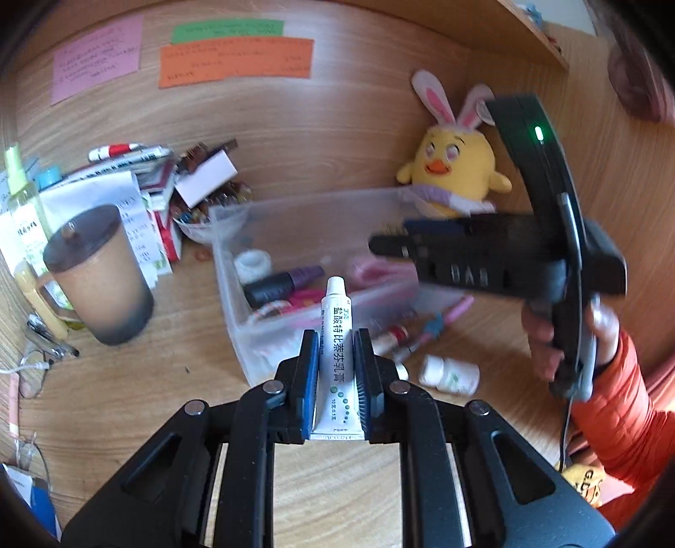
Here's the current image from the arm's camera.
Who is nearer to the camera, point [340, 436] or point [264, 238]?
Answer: point [340, 436]
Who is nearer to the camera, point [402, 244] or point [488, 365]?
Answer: point [402, 244]
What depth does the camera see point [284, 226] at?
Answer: 300 millimetres
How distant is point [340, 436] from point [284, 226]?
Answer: 253 millimetres
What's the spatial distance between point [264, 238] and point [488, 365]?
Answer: 291 millimetres
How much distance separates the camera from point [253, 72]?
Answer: 254 millimetres
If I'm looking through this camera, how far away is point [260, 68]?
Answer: 254 millimetres
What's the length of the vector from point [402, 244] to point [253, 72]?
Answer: 302 millimetres
